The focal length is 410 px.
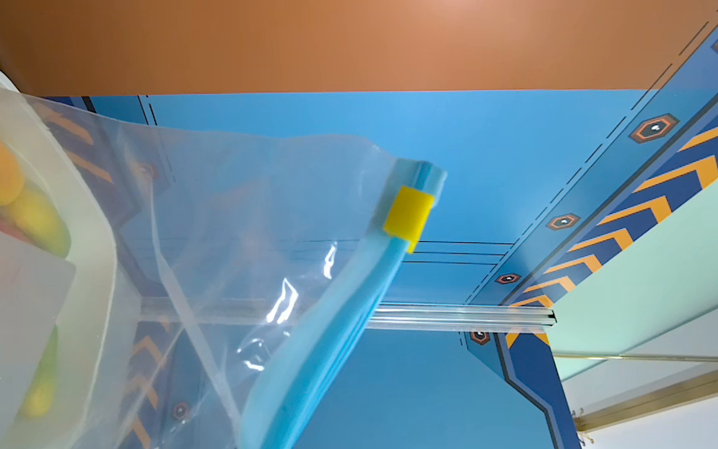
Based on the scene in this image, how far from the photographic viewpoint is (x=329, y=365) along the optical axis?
9.8 centimetres

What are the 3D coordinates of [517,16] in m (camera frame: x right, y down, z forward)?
(0.148, -0.193, 0.467)

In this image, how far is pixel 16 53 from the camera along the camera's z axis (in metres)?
0.399

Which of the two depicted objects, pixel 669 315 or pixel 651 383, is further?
pixel 651 383

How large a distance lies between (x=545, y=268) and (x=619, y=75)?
17.14 inches

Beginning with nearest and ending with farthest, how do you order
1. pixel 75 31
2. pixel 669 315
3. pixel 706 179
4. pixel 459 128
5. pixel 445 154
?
pixel 75 31
pixel 459 128
pixel 445 154
pixel 706 179
pixel 669 315

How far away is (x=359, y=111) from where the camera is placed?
542 mm

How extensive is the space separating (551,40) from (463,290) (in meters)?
0.562

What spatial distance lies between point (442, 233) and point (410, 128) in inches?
10.14

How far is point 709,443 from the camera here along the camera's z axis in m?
2.015

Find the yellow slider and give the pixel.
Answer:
(409, 214)

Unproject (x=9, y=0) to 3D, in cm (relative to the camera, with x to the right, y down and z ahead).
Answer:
(-35.7, -21.9, 35.7)

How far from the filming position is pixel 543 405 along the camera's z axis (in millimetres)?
978

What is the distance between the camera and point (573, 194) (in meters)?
0.718

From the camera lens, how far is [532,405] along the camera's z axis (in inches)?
38.45

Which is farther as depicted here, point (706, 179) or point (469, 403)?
point (469, 403)

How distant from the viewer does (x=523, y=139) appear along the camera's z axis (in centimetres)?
61.3

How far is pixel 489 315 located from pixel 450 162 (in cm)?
50.3
